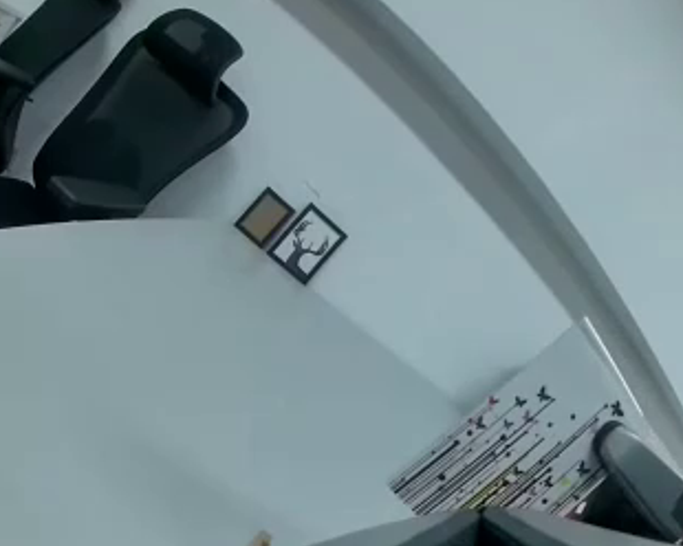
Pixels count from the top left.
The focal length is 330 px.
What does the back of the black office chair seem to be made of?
It seems to be dark mesh fabric in a black frame.
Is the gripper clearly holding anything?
No, nothing can clearly be seen held in the gripper.
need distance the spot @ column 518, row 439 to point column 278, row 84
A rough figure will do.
The direct distance between the spot @ column 518, row 439 and point column 278, row 84 works out to 1.12 m.
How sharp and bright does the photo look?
It looks somewhat soft and dim, with a cool bluish-grey tint.
